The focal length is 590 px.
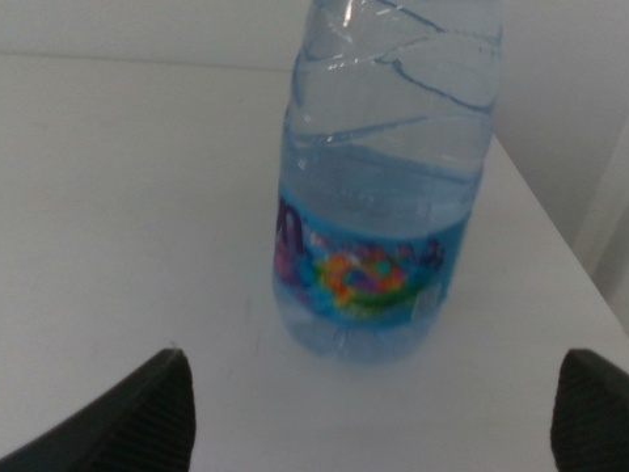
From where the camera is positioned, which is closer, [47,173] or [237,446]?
[237,446]

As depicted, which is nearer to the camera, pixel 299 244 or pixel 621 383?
pixel 621 383

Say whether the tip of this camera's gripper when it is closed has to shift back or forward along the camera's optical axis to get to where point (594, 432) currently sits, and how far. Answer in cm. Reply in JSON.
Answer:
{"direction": "back", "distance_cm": 1.9}

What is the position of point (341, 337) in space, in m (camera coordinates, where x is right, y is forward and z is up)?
(0.009, 0.197, -0.034)

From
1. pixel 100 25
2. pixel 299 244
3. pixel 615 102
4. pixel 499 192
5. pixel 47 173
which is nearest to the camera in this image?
pixel 299 244

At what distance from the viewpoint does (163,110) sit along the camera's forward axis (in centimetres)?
35.8

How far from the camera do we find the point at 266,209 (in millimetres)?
290

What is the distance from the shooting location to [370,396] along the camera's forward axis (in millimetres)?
206

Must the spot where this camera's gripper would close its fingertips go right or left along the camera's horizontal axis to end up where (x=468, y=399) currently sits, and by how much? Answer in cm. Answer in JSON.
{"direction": "right", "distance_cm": 4.3}

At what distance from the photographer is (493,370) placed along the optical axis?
0.731ft

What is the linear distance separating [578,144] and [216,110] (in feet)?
0.966

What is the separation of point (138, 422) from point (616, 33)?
17.40 inches

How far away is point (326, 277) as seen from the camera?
182 millimetres

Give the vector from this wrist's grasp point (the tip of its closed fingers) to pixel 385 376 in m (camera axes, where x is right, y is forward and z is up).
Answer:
(0.014, 0.095, -0.020)

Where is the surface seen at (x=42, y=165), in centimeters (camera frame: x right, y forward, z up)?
(-13.3, 30.0, 3.4)

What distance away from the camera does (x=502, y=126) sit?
0.461 meters

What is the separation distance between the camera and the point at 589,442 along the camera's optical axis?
0.101 metres

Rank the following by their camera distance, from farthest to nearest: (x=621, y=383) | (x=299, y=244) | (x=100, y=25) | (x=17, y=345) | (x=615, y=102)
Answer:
(x=615, y=102)
(x=100, y=25)
(x=17, y=345)
(x=299, y=244)
(x=621, y=383)

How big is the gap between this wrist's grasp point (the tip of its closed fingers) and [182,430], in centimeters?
3.7

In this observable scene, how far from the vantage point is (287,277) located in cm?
19.7

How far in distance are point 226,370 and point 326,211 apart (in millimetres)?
75

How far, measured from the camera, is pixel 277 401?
0.201 meters

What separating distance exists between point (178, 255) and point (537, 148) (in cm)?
33.5

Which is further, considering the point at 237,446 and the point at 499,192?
the point at 499,192

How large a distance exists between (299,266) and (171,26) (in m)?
0.274

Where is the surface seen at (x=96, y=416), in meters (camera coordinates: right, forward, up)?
(-0.032, 0.089, -0.027)

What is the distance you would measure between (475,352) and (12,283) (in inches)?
7.06
